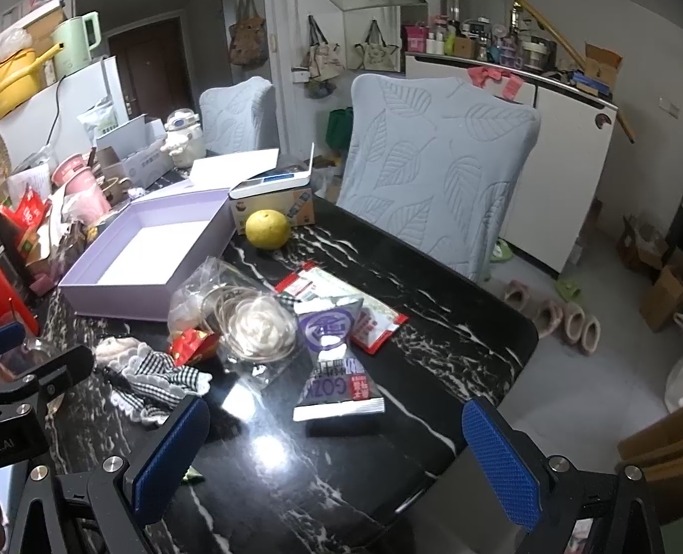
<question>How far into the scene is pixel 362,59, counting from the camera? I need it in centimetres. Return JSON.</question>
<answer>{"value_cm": 201.8}</answer>
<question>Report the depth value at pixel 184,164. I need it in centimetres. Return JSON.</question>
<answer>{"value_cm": 71.5}</answer>
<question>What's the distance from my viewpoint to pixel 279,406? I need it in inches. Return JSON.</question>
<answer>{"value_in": 9.4}</answer>
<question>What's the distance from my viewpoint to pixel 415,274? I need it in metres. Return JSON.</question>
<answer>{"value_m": 0.359}</answer>
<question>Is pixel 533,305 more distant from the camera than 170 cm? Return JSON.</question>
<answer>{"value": false}</answer>
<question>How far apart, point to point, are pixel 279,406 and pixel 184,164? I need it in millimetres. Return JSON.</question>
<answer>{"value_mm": 733}</answer>
